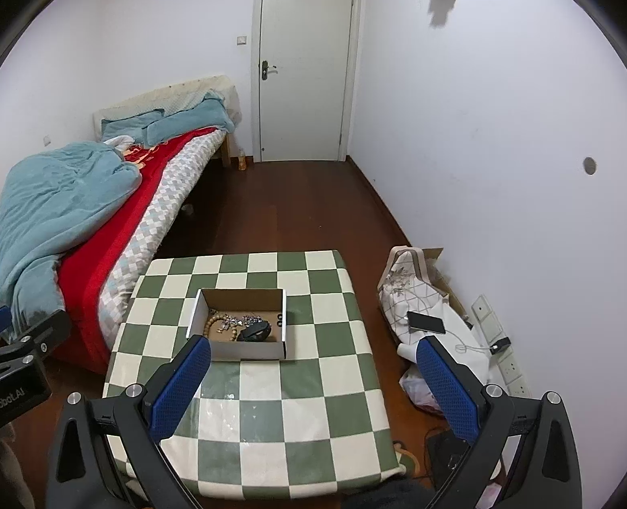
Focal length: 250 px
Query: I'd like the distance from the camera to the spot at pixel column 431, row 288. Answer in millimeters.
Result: Around 946 mm.
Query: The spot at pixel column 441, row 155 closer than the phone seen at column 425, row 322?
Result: No.
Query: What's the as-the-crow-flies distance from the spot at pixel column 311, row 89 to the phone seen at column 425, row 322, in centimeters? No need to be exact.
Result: Around 215 cm.
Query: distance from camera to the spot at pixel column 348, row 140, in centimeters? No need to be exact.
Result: Around 234 cm.
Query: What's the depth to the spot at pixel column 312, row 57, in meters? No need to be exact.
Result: Around 1.72 m.
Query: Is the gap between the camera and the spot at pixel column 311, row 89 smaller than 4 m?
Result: Yes.
